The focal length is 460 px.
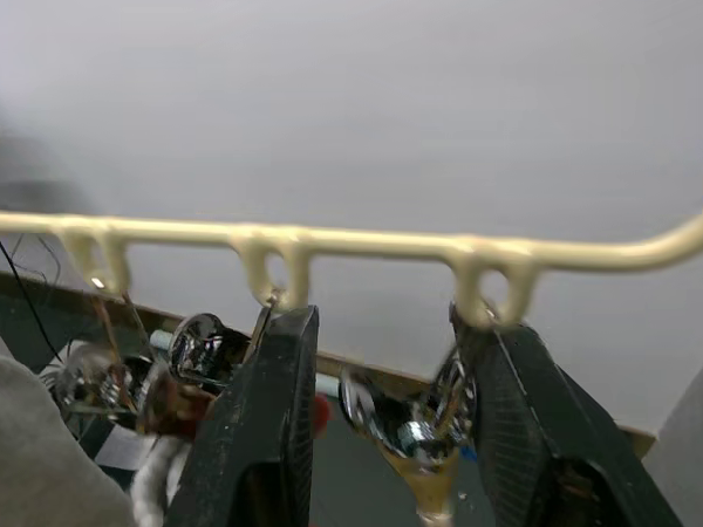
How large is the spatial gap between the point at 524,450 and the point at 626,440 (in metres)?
0.014

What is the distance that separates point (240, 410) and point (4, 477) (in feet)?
0.550

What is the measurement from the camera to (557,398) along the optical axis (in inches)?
2.66

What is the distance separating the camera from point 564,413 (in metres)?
0.065

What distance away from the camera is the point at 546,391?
0.226 ft

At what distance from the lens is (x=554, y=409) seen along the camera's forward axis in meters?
0.066

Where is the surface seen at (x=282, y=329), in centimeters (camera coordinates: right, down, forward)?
(-1.3, 1.2, 8.4)

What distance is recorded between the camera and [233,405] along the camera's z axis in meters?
0.067

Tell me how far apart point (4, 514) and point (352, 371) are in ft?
0.498

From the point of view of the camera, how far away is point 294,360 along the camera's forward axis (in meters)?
0.075

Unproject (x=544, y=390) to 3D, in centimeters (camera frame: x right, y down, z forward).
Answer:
(2.9, 1.9, 6.9)

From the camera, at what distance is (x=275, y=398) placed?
0.068 metres

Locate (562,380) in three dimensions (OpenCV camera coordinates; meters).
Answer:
(0.033, 0.018, 0.071)

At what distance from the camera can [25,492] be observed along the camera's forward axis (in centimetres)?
17.6

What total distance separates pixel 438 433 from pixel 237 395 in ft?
0.159

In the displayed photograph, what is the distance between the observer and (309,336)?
0.291ft
